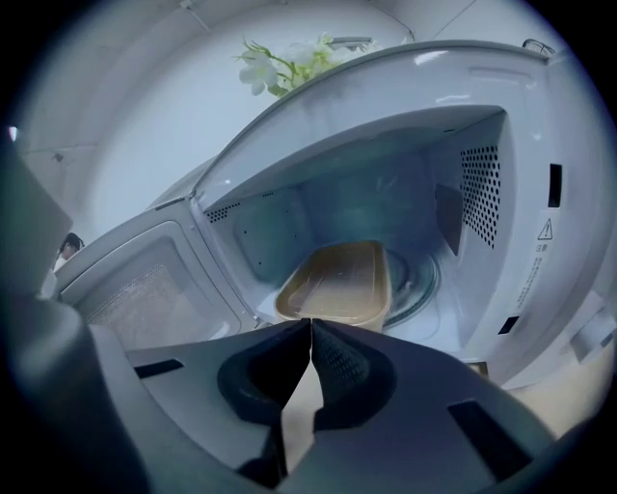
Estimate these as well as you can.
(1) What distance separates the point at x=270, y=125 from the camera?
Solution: 0.071 m
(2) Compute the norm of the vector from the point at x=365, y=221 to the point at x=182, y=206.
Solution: 0.349 m
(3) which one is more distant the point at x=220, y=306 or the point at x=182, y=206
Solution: The point at x=220, y=306
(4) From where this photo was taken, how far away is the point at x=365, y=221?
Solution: 0.330 m
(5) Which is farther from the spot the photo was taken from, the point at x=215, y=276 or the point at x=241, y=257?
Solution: The point at x=241, y=257
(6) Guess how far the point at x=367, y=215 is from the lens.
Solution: 0.320 m
